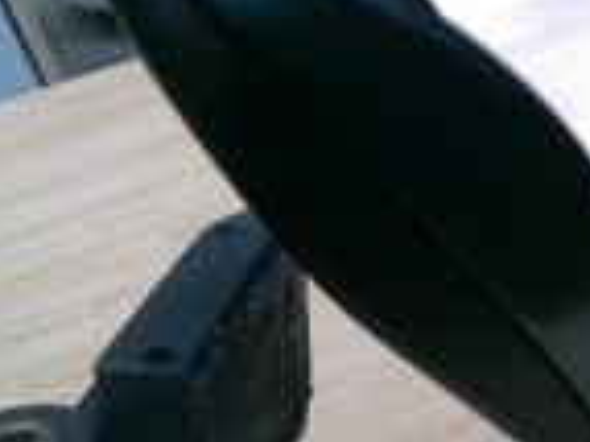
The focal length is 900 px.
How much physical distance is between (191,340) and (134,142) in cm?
41.0

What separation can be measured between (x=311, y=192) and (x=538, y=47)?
42.2cm

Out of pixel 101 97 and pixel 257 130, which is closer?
pixel 257 130

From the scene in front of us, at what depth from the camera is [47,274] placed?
0.407 meters

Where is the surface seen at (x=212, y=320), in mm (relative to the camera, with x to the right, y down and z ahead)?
(-7, 8, 79)

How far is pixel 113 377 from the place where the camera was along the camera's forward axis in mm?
73

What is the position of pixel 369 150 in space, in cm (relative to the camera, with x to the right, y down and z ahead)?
(0.6, -0.5, 6.6)

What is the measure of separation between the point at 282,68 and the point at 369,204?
0.012 metres

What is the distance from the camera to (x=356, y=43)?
0.064 m

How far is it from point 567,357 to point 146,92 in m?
0.459

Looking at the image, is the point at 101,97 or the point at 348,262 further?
the point at 101,97

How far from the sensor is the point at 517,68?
452 millimetres

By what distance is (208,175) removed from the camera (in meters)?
0.439

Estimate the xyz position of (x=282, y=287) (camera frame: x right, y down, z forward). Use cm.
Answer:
(-0.1, 0.7, 9.4)

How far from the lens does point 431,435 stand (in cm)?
29.0

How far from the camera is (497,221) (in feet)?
0.227

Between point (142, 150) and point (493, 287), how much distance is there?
0.410 meters

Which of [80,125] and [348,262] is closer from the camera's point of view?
[348,262]

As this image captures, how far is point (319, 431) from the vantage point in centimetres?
30.3

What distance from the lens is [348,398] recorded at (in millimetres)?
311
